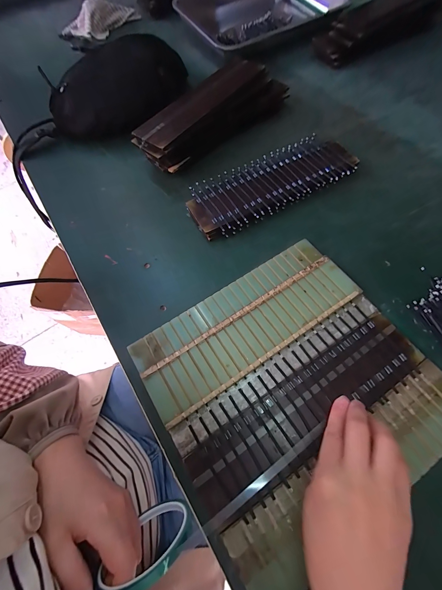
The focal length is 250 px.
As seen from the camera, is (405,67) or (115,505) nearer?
(115,505)

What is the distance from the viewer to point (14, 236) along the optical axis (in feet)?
4.072

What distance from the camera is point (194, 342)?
28.3 cm

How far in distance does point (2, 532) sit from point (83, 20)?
994 mm

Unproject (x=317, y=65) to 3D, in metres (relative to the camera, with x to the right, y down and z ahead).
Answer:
(0.202, -0.479, 0.519)

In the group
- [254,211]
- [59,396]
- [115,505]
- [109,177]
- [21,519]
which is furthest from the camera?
[109,177]

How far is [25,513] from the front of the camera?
0.188 metres

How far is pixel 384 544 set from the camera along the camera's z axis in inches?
6.44

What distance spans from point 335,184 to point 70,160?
45.3cm

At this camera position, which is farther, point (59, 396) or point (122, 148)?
point (122, 148)

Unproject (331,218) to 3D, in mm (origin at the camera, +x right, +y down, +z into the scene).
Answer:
(157, -108, 353)

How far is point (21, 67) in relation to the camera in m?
0.624

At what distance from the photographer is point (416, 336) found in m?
0.281

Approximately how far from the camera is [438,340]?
0.917ft

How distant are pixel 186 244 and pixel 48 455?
11.17 inches

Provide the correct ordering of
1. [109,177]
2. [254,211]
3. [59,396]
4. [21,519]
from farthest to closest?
[109,177], [254,211], [59,396], [21,519]

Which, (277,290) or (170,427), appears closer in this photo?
(170,427)

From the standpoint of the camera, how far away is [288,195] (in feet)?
1.183

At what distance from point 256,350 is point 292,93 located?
1.571ft

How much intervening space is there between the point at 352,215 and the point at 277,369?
245mm

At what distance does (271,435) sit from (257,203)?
292 mm

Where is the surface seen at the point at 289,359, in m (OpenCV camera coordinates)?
(0.076, 0.071, 0.276)

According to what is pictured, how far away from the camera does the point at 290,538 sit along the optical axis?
0.213 metres
